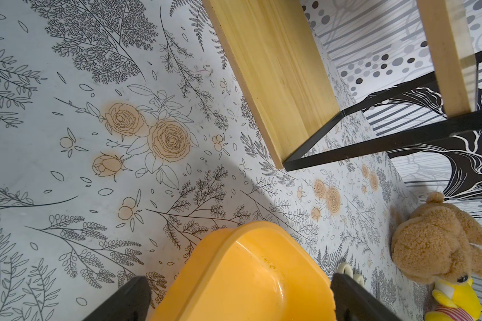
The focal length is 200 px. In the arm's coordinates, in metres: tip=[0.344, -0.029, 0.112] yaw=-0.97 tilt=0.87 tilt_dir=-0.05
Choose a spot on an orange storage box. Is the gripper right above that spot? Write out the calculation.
Orange storage box: at (249, 292)
Spot straight below the gripper: (169, 250)
Gap right in the image ≈ 0.086 m
Gap up in the image ≈ -0.049 m
Image right, in the arm's axes = (cos(yaw), sin(yaw)) = (cos(-0.97), sin(-0.97)) = (0.565, -0.825)
Image up, in the arm's axes = (-sin(yaw), cos(yaw)) = (0.825, 0.565)
Move = gap right × image right + gap up × image up = 0.086 × (0.565, -0.825) + (-0.049) × (0.825, 0.565) = (0.008, -0.099) m
Target = tip + move = (0.344, -0.029) + (0.008, -0.099) = (0.352, -0.128) m
Distance to move = √(0.008² + (-0.099)²) = 0.099 m
Lined up (within 0.02 m)? 0.099 ≥ 0.02, so no
